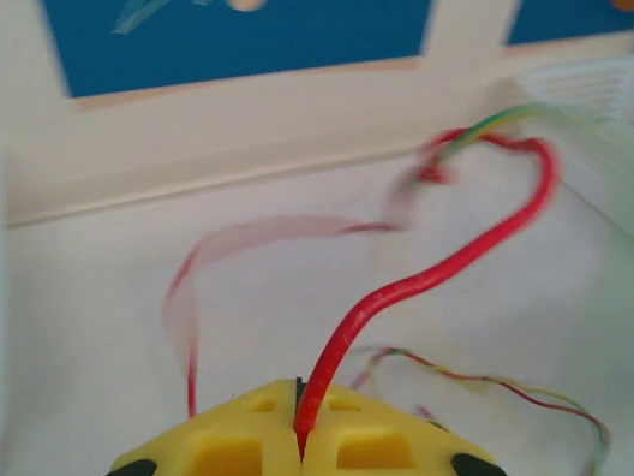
point (514,363) camera distance: 42.2 cm
point (82,343) camera range: 40.3 cm
range to point (45,416): 35.4 cm
camera proximity point (538,415) vs point (10,200): point (538,415)
camera depth of point (185,112): 51.8 cm
line length point (45,416) to point (82,343): 6.7 cm
straight-line distance point (538,415) to point (599,109): 52.7 cm
camera depth of point (599,109): 71.5 cm
